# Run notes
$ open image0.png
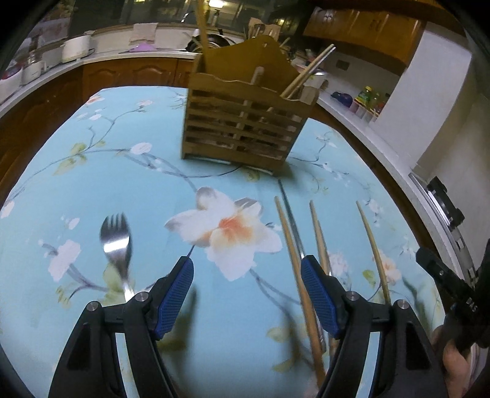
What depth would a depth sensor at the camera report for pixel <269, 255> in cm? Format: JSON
{"result_cm": 18.1}
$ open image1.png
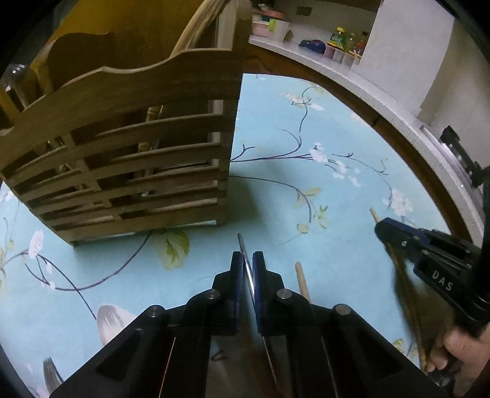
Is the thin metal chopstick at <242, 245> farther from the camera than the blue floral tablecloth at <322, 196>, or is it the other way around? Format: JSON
{"result": "blue floral tablecloth"}
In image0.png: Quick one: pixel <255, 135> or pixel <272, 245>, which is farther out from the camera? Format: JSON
{"result": "pixel <255, 135>"}
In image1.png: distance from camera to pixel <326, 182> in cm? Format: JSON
{"result_cm": 16.0}
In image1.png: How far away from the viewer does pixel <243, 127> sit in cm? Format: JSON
{"result_cm": 18.2}
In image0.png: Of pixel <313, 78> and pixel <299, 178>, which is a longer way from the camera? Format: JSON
{"result": "pixel <313, 78>"}
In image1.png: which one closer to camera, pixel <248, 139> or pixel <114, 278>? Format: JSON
{"result": "pixel <114, 278>"}
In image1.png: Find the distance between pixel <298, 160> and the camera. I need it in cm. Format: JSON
{"result_cm": 16.7}
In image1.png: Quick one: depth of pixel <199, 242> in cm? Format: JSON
{"result_cm": 12.2}
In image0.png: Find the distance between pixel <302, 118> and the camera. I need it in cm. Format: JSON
{"result_cm": 20.4}
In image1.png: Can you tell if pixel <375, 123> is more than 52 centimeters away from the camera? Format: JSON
{"result": false}
